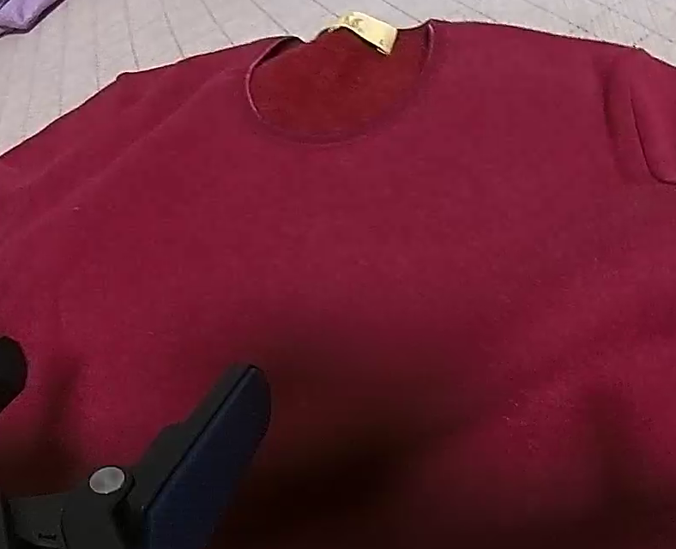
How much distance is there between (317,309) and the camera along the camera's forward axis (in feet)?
0.606

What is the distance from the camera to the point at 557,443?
5.38 inches

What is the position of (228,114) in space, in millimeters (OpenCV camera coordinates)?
(-56, -75, 246)

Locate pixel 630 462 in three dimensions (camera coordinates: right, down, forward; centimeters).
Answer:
(7.9, 5.7, 12.7)

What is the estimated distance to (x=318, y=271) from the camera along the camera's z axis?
193mm

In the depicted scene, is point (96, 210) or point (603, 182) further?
point (96, 210)

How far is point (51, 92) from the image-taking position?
0.357 m

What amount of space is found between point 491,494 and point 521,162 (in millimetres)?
132

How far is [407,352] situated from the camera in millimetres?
167

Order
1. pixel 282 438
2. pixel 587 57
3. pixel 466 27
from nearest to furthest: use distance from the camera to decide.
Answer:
pixel 282 438 → pixel 587 57 → pixel 466 27

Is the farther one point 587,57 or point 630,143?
point 587,57

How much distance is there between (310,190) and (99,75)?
0.244 m

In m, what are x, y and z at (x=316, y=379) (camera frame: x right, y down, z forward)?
(-0.008, 0.034, 0.169)

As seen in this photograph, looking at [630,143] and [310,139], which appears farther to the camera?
[310,139]

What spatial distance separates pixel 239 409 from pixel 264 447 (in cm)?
5.9

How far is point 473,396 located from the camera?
15.1 cm

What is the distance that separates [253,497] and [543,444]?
8.8 cm

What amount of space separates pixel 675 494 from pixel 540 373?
5.5 centimetres

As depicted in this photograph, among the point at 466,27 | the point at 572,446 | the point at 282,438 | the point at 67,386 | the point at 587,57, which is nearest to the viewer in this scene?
the point at 572,446

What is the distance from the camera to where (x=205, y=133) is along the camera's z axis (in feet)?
0.796

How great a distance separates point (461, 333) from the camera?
164 millimetres

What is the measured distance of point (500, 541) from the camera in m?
0.127

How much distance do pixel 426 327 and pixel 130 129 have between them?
191 mm
